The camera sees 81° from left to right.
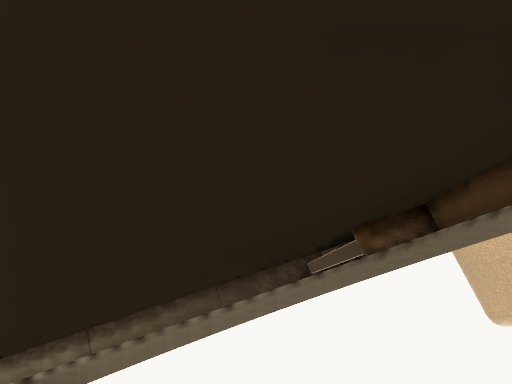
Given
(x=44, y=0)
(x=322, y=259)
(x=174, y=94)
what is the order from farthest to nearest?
1. (x=322, y=259)
2. (x=174, y=94)
3. (x=44, y=0)

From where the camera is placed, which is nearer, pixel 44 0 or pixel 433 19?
pixel 44 0

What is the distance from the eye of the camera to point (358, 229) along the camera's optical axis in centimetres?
80.0

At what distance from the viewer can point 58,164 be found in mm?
131

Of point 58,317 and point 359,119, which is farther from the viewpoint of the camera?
point 58,317

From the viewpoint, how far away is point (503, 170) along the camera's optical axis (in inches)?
24.01

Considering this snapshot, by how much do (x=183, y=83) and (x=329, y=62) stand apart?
62 millimetres

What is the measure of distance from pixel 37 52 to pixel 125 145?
0.055 m

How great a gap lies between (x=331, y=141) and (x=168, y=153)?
113 mm

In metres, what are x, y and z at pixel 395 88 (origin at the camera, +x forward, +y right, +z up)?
(0.168, 0.078, 0.058)

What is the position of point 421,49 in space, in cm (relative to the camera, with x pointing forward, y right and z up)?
(14.1, 7.8, 6.7)

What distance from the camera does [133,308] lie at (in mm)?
865

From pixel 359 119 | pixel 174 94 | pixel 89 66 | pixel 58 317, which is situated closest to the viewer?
pixel 89 66

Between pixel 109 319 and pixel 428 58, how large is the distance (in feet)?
3.494

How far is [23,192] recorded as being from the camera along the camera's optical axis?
5.60 inches

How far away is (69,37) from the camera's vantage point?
3.21 inches

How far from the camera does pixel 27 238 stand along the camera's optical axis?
0.191 meters

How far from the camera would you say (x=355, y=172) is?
30.3 cm

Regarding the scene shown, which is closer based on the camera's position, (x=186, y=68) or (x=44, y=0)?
(x=44, y=0)

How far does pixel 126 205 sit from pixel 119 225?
3.7cm

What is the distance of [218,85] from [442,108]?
183 mm

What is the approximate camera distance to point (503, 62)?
18.3 centimetres

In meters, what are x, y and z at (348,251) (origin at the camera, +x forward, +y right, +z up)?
(0.902, 0.277, -0.178)
